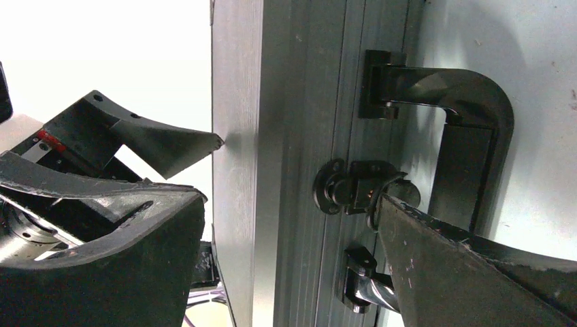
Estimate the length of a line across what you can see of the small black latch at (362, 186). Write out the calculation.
True span ≈ 5.8 cm
Edges: (314, 186), (415, 186)
Span in the image = 415 - 314 = 101 px
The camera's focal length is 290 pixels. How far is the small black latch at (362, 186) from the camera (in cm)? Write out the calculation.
Distance from the camera = focal length * true span / span in the image = 290 * 5.8 / 101 = 16.7 cm
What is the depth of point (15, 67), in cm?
64.3
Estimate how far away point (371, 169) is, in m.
0.173
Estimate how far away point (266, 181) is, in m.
0.161
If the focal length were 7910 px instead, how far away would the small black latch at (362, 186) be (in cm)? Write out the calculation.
Distance from the camera = focal length * true span / span in the image = 7910 * 5.8 / 101 = 454.2 cm
